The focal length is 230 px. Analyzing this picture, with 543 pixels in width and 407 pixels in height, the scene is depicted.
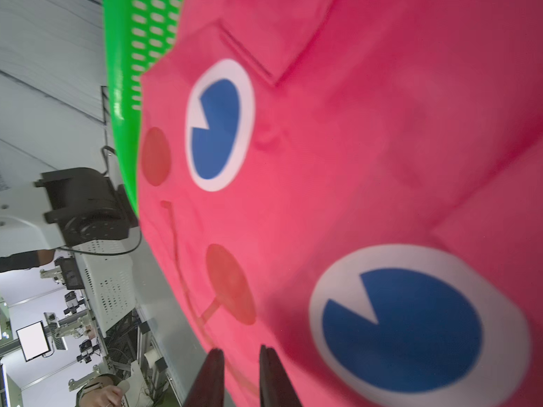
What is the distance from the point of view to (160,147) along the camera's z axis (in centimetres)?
13.2

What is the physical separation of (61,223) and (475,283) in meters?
0.355

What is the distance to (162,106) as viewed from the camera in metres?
0.122

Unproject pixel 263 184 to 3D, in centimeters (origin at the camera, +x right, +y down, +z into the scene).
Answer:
(-0.4, -0.6, 8.9)

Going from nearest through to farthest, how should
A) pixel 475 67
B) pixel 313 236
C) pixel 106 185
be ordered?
pixel 475 67 → pixel 313 236 → pixel 106 185

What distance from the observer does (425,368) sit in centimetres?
7.3

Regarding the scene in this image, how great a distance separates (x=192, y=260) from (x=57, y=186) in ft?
0.832

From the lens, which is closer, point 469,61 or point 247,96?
point 469,61

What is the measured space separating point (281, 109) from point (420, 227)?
0.166 feet

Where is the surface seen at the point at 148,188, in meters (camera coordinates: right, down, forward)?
(-0.084, -0.009, 0.150)

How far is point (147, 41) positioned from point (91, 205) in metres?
0.218

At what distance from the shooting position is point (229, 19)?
8.5cm

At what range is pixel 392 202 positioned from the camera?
0.220 feet

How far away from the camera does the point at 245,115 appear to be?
0.290 ft

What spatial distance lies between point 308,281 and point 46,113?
61.5cm

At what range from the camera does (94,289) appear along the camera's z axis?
0.503 metres

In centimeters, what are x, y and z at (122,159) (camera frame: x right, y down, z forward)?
(-12.7, -3.5, 18.7)

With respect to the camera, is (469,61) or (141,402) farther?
(141,402)

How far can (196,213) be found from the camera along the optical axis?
0.123 m

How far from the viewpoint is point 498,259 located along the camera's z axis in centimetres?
5.9

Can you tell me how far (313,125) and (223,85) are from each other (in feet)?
0.140

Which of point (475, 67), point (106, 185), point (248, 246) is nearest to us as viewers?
point (475, 67)

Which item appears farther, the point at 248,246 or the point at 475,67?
the point at 248,246
